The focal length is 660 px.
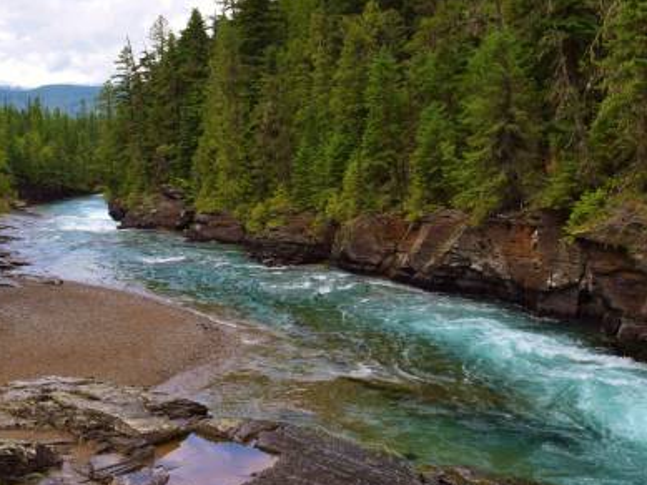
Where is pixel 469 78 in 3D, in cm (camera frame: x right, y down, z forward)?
(836, -937, 3717)

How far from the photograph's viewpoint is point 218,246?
188 ft

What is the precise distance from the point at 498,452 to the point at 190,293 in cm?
2325

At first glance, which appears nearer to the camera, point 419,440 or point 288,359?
point 419,440

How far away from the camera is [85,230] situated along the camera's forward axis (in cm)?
6816

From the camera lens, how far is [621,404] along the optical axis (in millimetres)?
19797

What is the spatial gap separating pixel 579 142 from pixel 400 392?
56.3ft

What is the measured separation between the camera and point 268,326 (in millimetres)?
29250

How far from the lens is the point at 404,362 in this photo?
79.8 feet

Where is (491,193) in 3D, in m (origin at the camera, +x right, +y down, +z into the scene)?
(8.47, -2.48, 32.97)

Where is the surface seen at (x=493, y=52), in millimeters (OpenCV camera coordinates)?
(8517, -9563, 32594)

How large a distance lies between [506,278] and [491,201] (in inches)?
154

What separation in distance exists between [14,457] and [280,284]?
26.1m

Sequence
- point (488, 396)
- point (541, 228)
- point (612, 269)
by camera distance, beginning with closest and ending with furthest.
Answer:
point (488, 396)
point (612, 269)
point (541, 228)

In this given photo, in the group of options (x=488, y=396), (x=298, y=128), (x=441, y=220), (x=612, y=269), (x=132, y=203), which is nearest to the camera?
(x=488, y=396)

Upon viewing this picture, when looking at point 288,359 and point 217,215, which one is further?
point 217,215

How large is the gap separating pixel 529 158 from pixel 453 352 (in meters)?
12.7

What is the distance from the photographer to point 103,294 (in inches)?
1322

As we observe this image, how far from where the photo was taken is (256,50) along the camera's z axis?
69854 millimetres

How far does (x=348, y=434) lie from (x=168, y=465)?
16.2 feet

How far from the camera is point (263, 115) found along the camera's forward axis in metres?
58.9

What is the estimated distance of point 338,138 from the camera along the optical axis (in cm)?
4803

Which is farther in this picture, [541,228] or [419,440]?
[541,228]
